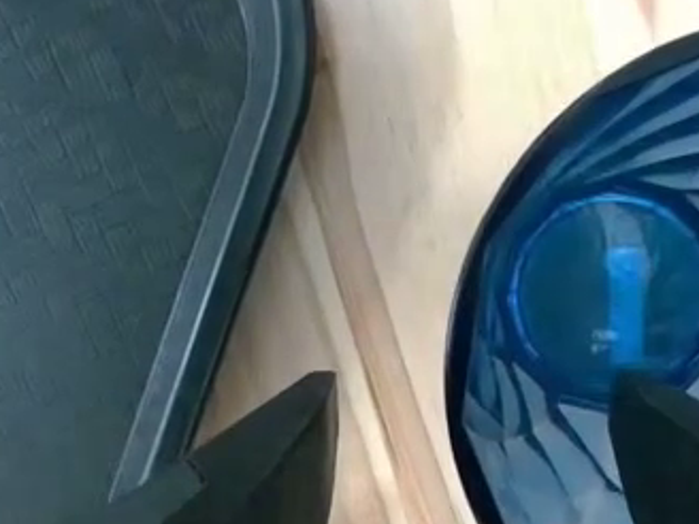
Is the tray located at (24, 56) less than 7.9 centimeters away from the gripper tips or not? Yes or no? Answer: no
